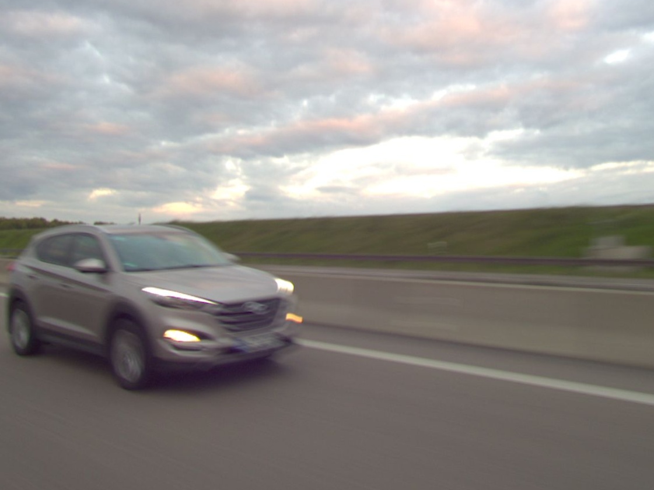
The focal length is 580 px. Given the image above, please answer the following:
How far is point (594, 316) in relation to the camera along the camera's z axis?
6658mm

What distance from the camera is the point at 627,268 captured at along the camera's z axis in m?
27.0

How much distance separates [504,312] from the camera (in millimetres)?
7417

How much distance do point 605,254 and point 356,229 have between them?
1751cm

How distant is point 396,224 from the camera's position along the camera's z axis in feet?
129

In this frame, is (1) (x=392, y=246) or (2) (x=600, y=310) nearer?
(2) (x=600, y=310)

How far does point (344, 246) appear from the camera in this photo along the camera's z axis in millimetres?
39386

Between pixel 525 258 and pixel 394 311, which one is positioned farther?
pixel 525 258

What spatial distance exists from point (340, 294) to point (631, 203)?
86.0 ft

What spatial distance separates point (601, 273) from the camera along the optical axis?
25.0m

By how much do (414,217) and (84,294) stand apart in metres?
32.5

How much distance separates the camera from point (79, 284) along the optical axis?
27.8ft

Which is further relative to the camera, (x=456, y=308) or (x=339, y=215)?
(x=339, y=215)

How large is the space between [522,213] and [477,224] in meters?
2.65

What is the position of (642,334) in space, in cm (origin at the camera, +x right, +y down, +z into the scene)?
(346, 95, 634)

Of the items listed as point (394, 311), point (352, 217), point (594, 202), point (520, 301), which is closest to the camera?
point (520, 301)

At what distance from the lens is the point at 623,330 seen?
648cm

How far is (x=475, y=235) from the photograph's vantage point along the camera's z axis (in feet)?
111

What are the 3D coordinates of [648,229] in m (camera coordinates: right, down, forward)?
(15.38, -0.75, 27.51)

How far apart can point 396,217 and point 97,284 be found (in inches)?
1520

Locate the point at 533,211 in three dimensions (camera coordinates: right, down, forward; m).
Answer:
(11.89, -1.88, 33.14)

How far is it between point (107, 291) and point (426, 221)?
30.7 metres

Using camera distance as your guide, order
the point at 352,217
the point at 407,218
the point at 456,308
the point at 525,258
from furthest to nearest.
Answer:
the point at 352,217
the point at 407,218
the point at 525,258
the point at 456,308
